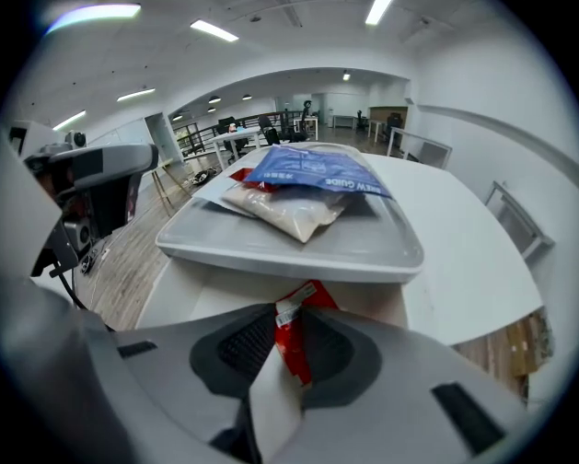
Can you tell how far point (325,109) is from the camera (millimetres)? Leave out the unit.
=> 4914
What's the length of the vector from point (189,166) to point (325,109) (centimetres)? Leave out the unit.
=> 594.1
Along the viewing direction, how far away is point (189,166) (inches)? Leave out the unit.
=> 136.7
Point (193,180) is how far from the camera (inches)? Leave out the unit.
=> 93.0
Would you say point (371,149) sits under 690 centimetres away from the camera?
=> yes
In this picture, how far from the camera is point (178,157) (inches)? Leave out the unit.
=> 161.4
